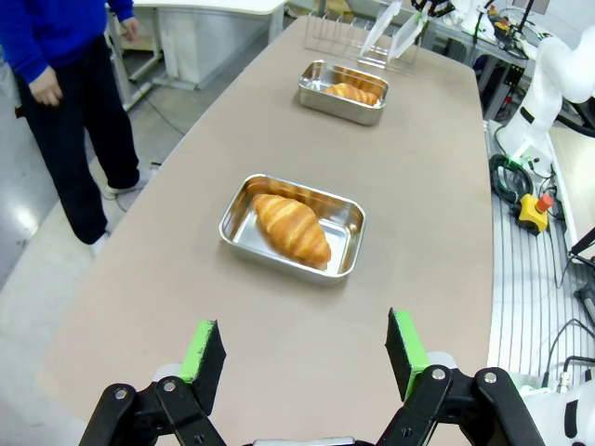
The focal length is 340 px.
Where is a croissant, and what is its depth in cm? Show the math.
Position in the image: (290, 223)
Edges: (271, 195), (319, 267)
Size in pixels = sqrt((319 - 271)^2 + (267 - 195)^2) = 87 px
Actual size ≈ 12.7 cm
Distance from the camera = focal length * actual size / size in pixels = 340 * 12.7 / 87 = 49.6 cm
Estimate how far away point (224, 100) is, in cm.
67.1
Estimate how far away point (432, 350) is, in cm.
42.2
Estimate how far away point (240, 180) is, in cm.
55.4
